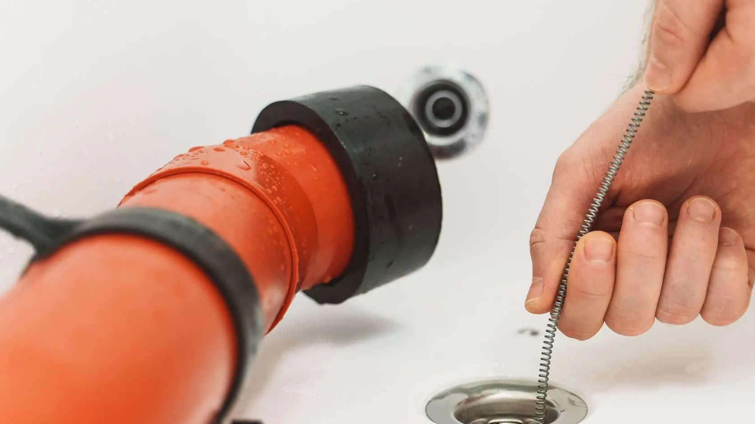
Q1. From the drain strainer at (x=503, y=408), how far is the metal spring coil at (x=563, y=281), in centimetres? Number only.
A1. 5.7

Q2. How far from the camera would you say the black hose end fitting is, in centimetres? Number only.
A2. 52.1

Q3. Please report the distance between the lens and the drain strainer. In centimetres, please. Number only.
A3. 52.3

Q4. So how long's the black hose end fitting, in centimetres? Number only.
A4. 8.1

